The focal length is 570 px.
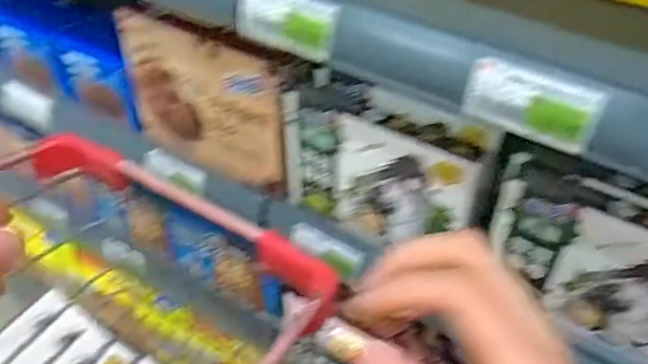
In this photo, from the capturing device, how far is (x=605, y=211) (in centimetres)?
40.5

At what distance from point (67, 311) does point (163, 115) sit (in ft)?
0.77

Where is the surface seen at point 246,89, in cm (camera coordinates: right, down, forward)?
(-7.2, -8.6, 53.7)

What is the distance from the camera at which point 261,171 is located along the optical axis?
1.936 feet

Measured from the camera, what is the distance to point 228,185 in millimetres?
624

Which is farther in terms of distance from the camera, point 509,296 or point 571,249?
point 571,249

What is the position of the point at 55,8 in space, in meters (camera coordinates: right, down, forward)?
(-0.322, -0.208, 0.715)

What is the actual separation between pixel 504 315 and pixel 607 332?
324mm

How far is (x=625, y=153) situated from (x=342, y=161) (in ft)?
0.77

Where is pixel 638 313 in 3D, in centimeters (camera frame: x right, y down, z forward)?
(25.2, 10.5, 43.5)

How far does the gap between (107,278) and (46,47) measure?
380 millimetres

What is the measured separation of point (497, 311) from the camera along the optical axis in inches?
8.11

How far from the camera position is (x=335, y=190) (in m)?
0.55

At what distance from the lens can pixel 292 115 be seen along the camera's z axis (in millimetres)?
525

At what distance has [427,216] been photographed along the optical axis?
50.1 centimetres

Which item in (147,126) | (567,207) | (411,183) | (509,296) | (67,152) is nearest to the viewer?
(509,296)

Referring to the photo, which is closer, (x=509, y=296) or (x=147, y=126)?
(x=509, y=296)

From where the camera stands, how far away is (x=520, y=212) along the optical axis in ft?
1.46

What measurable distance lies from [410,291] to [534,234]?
26.7 centimetres

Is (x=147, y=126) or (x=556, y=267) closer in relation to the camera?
(x=556, y=267)

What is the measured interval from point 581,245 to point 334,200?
23.3 cm

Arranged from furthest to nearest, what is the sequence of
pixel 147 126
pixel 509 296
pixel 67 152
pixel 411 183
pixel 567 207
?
pixel 147 126
pixel 67 152
pixel 411 183
pixel 567 207
pixel 509 296

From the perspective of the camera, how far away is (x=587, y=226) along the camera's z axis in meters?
0.42
